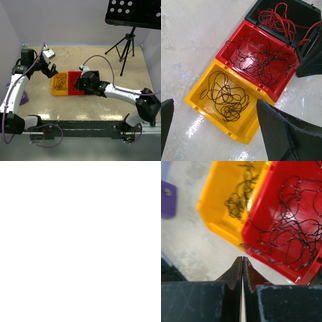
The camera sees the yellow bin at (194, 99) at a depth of 13.3 inches.
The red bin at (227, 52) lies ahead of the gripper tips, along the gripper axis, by 8.0 inches.
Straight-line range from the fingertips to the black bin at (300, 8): 13.9 inches.
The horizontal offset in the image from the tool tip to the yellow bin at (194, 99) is 2.2 inches left.
